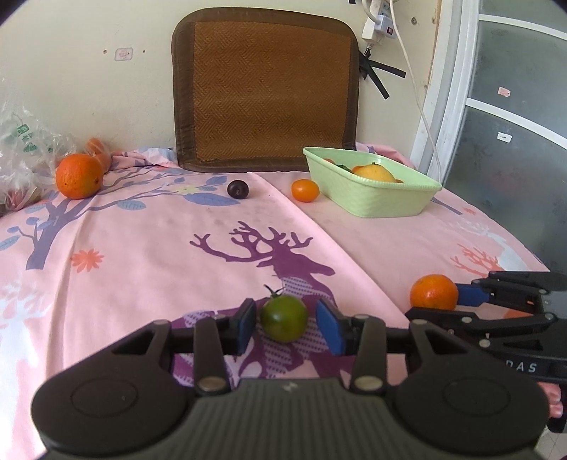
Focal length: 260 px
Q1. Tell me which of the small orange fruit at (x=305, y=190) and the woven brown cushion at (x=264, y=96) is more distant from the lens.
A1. the woven brown cushion

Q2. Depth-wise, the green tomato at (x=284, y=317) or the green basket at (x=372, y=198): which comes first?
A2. the green tomato

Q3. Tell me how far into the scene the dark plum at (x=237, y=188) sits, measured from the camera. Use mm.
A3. 309 mm

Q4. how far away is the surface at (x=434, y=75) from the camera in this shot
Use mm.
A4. 561 mm

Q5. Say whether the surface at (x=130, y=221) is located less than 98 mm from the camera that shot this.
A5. no

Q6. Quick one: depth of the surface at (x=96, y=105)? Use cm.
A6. 33.7 cm

